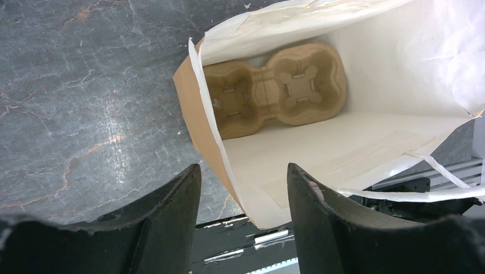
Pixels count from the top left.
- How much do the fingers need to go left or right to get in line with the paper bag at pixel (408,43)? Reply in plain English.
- Close to 162 mm right.
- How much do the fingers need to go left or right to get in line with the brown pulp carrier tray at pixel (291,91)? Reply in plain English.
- Close to 69 mm right.
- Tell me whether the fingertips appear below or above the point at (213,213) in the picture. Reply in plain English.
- In the picture, the fingertips are above the point at (213,213).
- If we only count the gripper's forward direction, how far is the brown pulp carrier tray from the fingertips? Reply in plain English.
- 197 mm ahead.
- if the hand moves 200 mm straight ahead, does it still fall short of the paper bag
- No.
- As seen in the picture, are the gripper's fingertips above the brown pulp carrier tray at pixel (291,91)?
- No.
